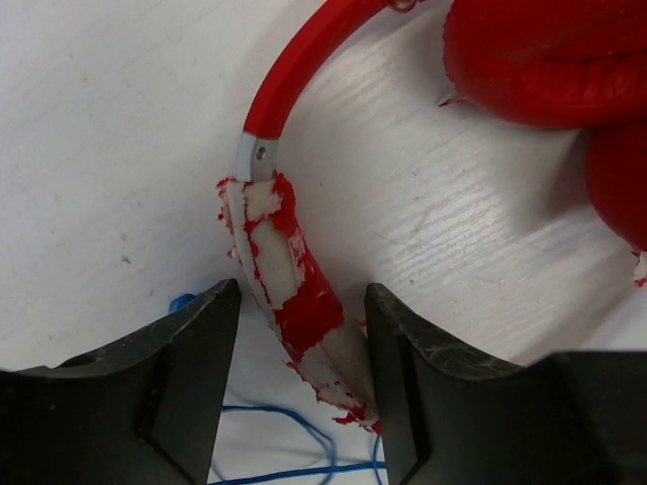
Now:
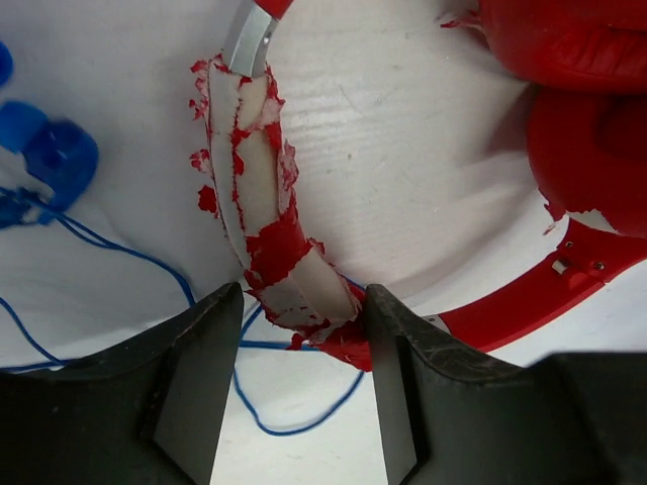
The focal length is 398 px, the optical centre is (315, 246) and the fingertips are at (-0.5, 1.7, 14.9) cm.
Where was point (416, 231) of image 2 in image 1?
[525, 326]
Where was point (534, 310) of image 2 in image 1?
out of view
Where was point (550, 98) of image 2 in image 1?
[601, 138]
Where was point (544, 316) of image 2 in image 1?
out of view
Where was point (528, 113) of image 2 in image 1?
[586, 161]
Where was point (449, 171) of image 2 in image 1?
[522, 252]
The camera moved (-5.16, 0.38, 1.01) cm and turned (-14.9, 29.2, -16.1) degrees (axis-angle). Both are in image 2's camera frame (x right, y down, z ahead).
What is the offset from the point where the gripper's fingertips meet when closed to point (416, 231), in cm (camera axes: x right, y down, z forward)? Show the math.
In image 1: (525, 326)
Lens distortion: small
Corrected for the turn = (525, 326) rotated by (14.9, -29.2, 16.1) degrees = (292, 239)
Disparity in x = 292 − 416 = -124 px
Pixels from centre = 292 − 315 = -23 px
Depth = (focal length × move right − pixels from centre × move ahead) / disparity = (398 × (-5.16) − (-23) × 1.01) / (-124) = (-2053.68 − (-23.23)) / (-124) = -2030.45 / (-124) = 16.4 cm
Right of the camera = (x − centre x) × depth / focal length = (416 − 315) × 16.4 / 398 = 4.2 cm
Down from the camera = (y − centre y) × depth / focal length = (231 − 246) × 16.4 / 398 = -0.6 cm
Offset = (right, down, depth) − fingertips = (4.2, -0.6, 16.4) − (-0.5, 1.7, 14.9) = (4.7, -2.3, 1.5) cm
Between the fingers? no
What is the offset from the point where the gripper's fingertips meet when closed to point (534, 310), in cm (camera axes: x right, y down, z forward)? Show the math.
In image 1: out of view, so can't triangulate
Estimated depth ≈ 16.5 cm
Right of the camera = (x − centre x) × depth / focal length = (534 − 315) × 16.5 / 398 = 9.1 cm
Down from the camera = (y − centre y) × depth / focal length = (310 − 246) × 16.5 / 398 = 2.7 cm
Offset = (right, down, depth) − fingertips = (9.1, 2.7, 16.5) − (-0.5, 1.7, 14.9) = (9.6, 1.0, 1.6) cm
Between the fingers? no
